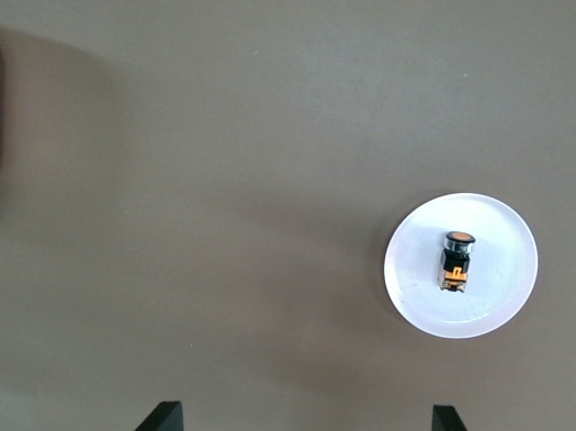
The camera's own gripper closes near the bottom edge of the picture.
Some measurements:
Is the pink plate at column 503, row 303 left or right of the gripper, and by how much in centimetres? Just the number. Use signs: + is left.
-22.3

side-to-side offset of the orange switch at column 459, row 260 from fingertips
[centimetres] Just the number. Count left as positive.
-15.3

Tell me how much farther the gripper must advance to line up with the orange switch at column 459, row 260. [centimetres] Just the number.
33.3

